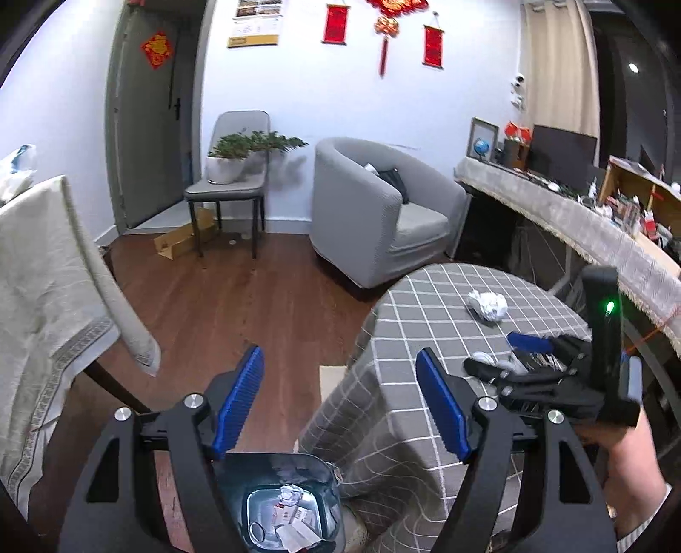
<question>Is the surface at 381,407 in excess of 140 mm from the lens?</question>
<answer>Yes.</answer>
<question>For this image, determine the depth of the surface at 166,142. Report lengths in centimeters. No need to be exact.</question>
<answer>It's 180 cm away.</answer>
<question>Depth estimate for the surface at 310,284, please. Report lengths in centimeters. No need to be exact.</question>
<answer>Looks like 129 cm.</answer>
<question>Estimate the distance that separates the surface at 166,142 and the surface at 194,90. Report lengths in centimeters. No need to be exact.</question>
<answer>98 cm</answer>
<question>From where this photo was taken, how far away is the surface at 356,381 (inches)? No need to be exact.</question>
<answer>Estimated at 12 in.</answer>
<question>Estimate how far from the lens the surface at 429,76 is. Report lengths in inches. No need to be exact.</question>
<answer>I'd estimate 48 in.</answer>
